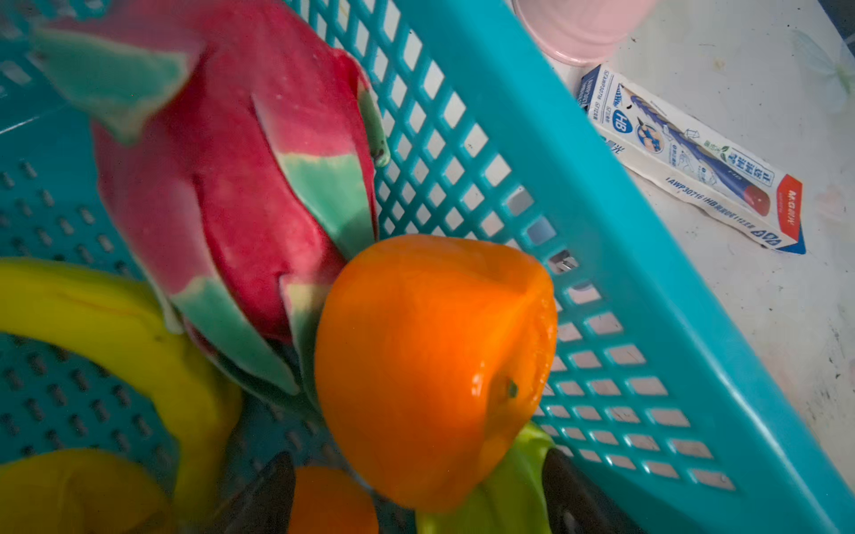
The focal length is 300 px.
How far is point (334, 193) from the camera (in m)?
0.08
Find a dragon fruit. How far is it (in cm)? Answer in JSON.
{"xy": [221, 185], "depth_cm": 7.2}
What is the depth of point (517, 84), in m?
0.07
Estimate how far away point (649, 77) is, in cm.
22.8
